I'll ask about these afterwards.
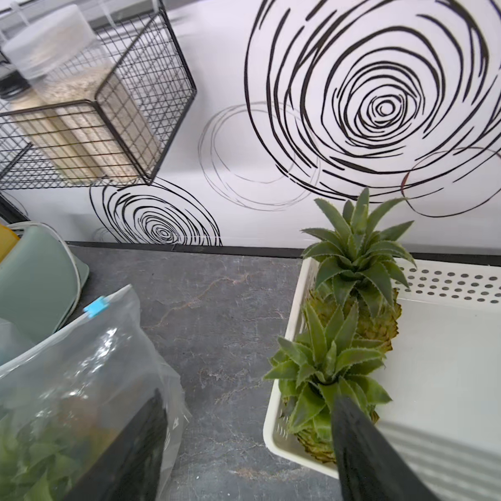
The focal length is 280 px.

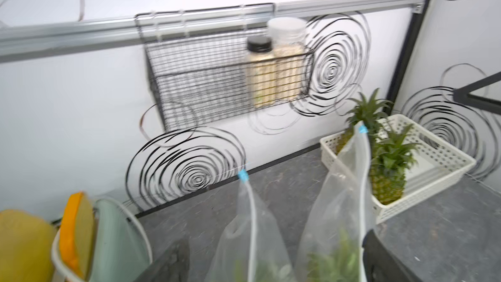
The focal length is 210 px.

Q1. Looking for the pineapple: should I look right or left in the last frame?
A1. Right

